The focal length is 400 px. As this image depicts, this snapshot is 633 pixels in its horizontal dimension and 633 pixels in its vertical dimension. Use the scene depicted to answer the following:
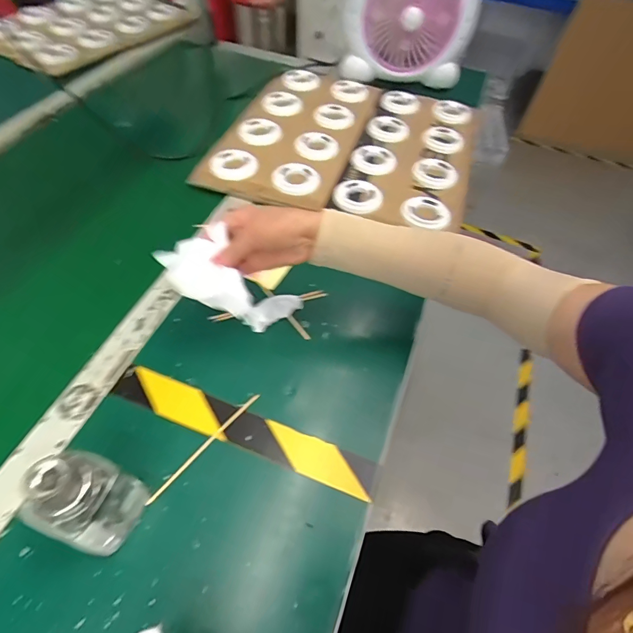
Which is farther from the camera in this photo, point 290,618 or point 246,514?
point 246,514

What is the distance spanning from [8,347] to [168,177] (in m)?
0.52

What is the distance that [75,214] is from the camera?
85.4cm

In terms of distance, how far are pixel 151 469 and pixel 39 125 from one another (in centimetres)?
72.2

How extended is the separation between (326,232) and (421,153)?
46.2cm

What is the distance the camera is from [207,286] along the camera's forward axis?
404 millimetres

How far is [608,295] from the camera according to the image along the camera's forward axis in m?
0.30

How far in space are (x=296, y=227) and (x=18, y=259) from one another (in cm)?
77.3

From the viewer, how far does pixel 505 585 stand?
0.31m

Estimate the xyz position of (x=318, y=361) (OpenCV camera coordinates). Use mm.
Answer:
(2, 56, 493)

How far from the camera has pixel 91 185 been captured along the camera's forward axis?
83.1 cm

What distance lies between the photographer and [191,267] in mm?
391

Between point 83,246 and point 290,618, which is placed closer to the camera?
point 290,618

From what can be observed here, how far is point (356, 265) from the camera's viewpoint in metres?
0.42

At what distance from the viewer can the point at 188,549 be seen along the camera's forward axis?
0.35 meters

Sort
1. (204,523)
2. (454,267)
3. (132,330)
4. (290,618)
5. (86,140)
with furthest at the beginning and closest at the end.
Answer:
(86,140) → (132,330) → (454,267) → (204,523) → (290,618)

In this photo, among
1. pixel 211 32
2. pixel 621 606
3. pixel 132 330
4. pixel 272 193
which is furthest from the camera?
pixel 211 32

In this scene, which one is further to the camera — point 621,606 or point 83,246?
point 83,246

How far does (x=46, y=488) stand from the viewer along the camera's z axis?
0.27 meters

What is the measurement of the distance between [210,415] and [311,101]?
0.75 m

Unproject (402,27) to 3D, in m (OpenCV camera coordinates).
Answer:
(0.193, -0.649, 0.895)

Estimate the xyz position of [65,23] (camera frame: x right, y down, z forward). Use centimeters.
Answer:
(-66.4, -77.5, 105.3)

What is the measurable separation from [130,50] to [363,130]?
0.72 meters
